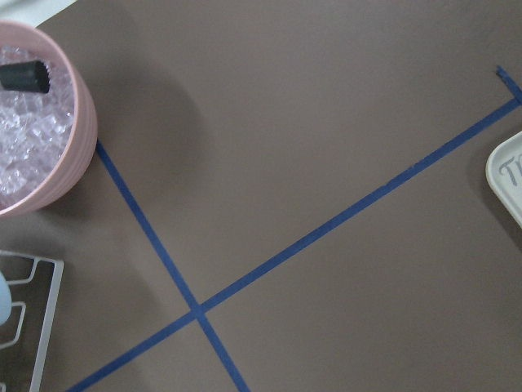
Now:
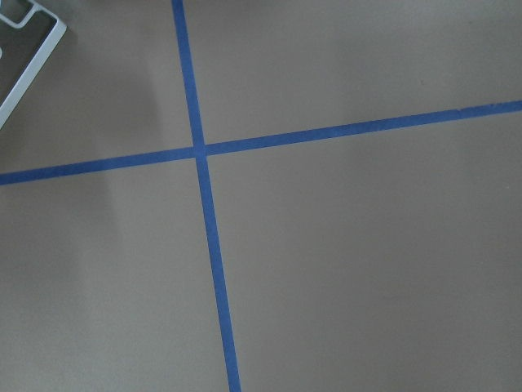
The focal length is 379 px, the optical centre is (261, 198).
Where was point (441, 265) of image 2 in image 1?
[400, 288]
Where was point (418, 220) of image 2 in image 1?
[373, 253]
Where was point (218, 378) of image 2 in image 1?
out of view
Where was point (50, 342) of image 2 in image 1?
out of view
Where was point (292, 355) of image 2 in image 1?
out of view
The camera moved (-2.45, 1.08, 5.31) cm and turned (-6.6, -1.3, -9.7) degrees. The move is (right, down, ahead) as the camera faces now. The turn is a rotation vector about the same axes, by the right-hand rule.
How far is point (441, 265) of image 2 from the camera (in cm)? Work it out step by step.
Same point in image 1: (400, 288)
Lens distortion: small
Without the rotation = (400, 288) rotated by (6.6, 1.3, 9.7) degrees = (393, 266)
Parallax in x = 393 − 441 = -48 px
Pixels from centre = 393 − 261 = 132 px
Depth = (focal length × move right − pixels from centre × move ahead) / parallax = (379 × (-2.45) − 132 × 5.31) / (-48) = (-928.55 − 700.92) / (-48) = -1629.47 / (-48) = 33.9 cm
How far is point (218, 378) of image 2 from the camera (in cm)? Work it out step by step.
Same point in image 1: out of view, so can't triangulate
Depth by eye ≈ 33.1 cm
